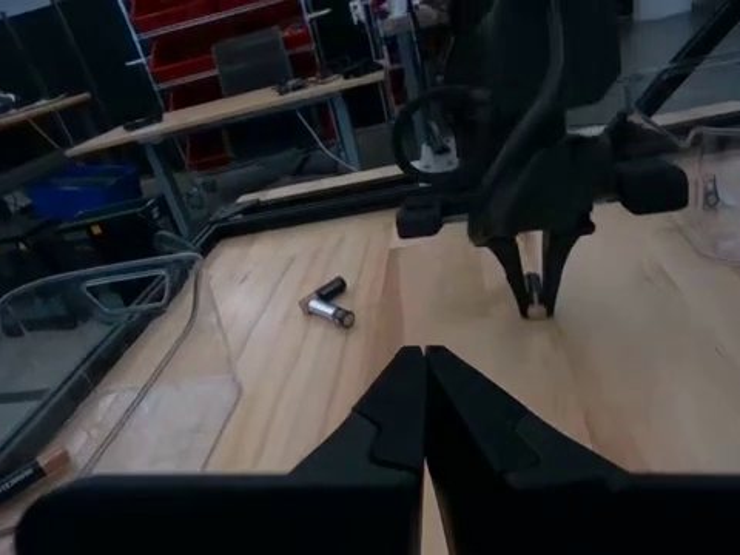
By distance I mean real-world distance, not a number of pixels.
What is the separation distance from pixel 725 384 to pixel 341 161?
2896 millimetres

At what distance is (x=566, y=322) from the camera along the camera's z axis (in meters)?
0.37

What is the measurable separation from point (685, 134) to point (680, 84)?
6.8cm

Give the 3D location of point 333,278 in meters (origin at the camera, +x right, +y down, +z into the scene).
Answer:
(-0.037, 0.001, 0.515)

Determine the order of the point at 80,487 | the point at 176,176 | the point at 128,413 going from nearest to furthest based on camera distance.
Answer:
1. the point at 80,487
2. the point at 128,413
3. the point at 176,176

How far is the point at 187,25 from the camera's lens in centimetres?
324.0

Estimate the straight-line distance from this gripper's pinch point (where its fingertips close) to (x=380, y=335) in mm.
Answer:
299

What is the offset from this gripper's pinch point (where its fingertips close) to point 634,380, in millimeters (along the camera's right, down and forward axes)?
(151, 43, 194)

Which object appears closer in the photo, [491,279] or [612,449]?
[612,449]

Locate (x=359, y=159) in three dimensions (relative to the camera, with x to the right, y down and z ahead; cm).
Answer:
(-6.2, -73.0, 310.3)

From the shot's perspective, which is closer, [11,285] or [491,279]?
[491,279]

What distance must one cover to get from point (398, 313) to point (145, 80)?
3.77 metres

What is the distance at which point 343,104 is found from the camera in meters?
2.78

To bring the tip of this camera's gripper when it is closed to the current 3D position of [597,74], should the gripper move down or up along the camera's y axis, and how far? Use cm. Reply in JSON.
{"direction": "up", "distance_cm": 11.7}

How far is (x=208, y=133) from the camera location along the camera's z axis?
11.058ft

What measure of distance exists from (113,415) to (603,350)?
1.221ft

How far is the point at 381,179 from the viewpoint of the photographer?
2.339 feet

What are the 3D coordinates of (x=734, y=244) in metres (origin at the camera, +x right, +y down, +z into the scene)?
(0.296, -0.027, 0.399)

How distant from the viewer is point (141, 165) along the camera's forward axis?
3347 mm

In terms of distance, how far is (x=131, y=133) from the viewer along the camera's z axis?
284.2cm

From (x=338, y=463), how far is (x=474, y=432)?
0.066 ft

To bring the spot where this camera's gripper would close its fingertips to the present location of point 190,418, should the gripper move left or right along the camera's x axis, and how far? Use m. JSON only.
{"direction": "left", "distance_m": 0.144}

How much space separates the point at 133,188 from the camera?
3.13 metres

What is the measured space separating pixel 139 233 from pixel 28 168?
4.787ft

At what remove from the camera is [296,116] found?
3.15 metres

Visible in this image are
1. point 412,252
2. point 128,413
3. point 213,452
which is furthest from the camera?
point 412,252

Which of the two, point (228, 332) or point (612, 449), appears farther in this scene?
point (228, 332)
